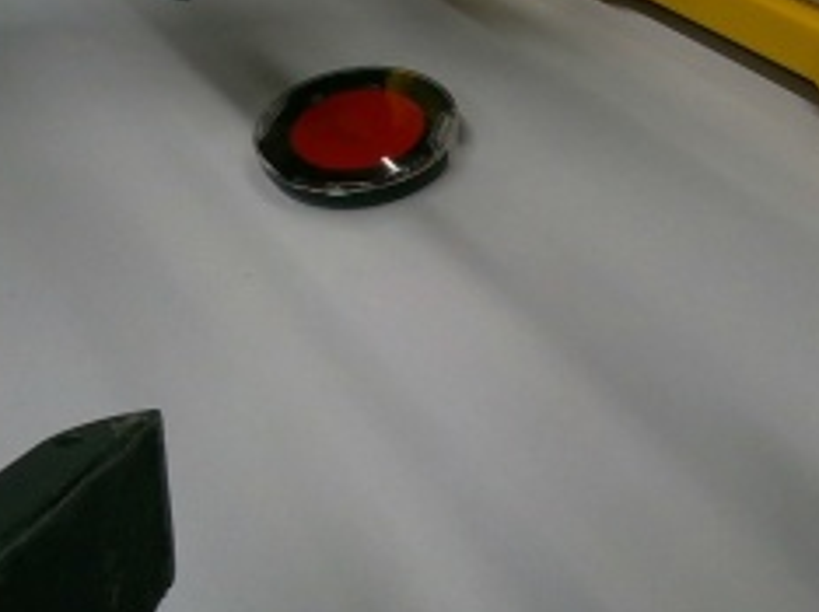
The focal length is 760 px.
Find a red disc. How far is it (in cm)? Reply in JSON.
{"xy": [358, 127], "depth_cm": 22.8}
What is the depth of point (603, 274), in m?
0.20
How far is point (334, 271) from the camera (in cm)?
20.3
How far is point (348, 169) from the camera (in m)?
0.22
